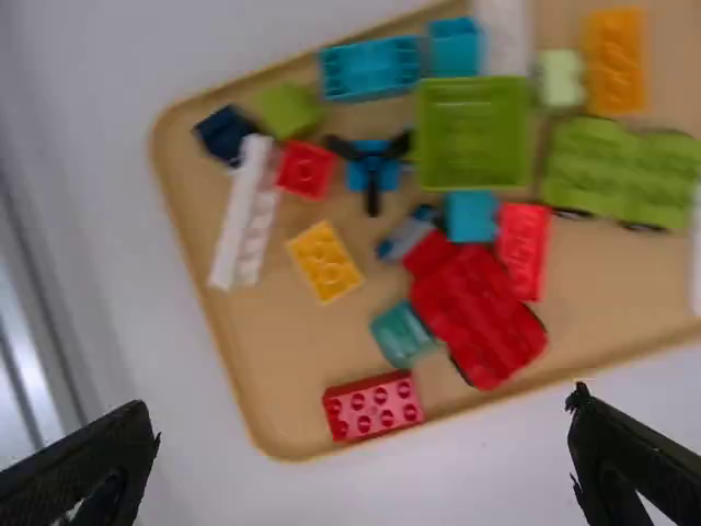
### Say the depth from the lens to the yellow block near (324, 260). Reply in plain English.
The camera is 27.9 centimetres from the yellow block near (324, 260).

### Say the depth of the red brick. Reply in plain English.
The camera is 28.7 centimetres from the red brick.

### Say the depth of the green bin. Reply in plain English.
The camera is 26.5 centimetres from the green bin.

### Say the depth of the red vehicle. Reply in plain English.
The camera is 26.7 centimetres from the red vehicle.

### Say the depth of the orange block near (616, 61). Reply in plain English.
The camera is 26.2 centimetres from the orange block near (616, 61).

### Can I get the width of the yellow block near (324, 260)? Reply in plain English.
3.3 centimetres or so.

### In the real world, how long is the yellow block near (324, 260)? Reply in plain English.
4.8 centimetres, roughly.

